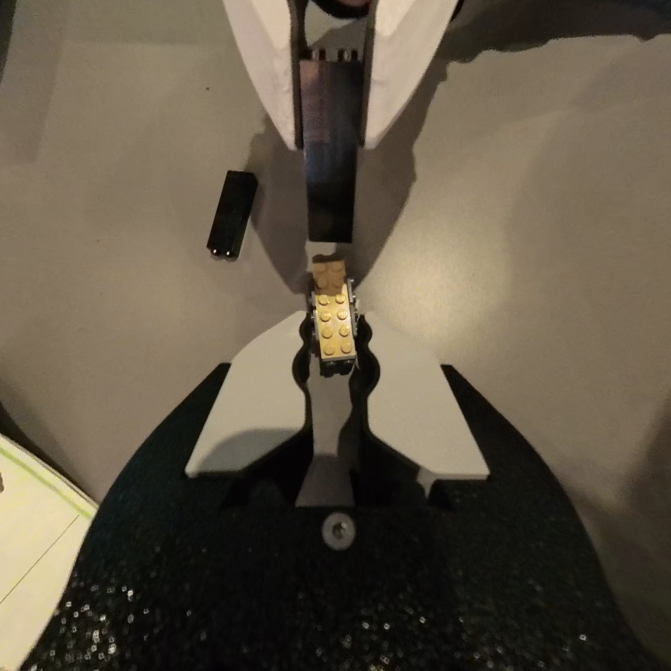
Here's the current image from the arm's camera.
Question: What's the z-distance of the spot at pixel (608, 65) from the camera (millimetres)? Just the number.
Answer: 155

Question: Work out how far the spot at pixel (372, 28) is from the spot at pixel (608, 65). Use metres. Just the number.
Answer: 0.19

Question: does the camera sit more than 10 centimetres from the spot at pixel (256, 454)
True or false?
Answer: false

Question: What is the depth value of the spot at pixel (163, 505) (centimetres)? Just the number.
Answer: 6

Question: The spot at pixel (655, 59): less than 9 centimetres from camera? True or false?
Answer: false

